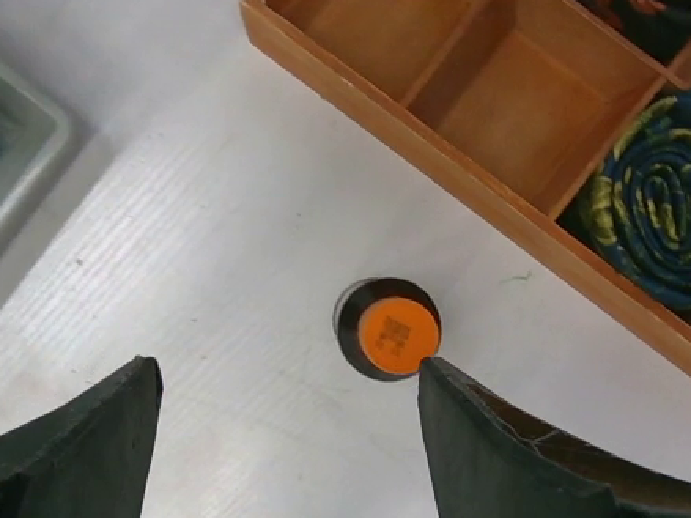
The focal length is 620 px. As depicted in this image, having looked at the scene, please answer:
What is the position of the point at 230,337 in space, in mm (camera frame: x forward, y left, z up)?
(322, 61, -42)

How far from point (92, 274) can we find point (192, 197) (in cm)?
6.8

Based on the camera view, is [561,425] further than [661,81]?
Yes

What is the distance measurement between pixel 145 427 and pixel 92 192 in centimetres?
22.5

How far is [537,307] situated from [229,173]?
0.177 m

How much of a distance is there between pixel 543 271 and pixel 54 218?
0.261 metres

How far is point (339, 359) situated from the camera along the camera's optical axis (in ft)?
1.063

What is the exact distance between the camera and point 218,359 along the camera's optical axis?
32.1 cm

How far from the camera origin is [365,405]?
1.062ft

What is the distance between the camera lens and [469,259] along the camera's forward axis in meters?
0.329

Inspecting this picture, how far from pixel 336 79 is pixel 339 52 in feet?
0.151

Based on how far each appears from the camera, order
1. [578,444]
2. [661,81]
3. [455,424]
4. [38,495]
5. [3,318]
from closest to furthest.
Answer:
[38,495]
[578,444]
[455,424]
[661,81]
[3,318]

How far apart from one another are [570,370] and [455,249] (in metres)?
0.088

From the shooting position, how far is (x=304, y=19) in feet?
1.067

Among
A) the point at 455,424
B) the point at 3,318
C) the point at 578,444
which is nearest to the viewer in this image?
the point at 578,444

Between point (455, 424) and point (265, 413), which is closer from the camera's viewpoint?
point (455, 424)

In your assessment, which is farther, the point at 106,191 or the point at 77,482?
the point at 106,191

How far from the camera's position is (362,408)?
1.062ft

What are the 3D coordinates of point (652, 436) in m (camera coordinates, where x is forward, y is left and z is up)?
(0.330, -0.161, -0.094)

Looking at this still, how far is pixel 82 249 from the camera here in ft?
1.050

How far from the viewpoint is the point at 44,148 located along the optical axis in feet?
0.943

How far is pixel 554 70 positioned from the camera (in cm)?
33.2

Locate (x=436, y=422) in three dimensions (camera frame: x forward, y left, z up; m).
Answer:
(0.131, -0.019, -0.035)
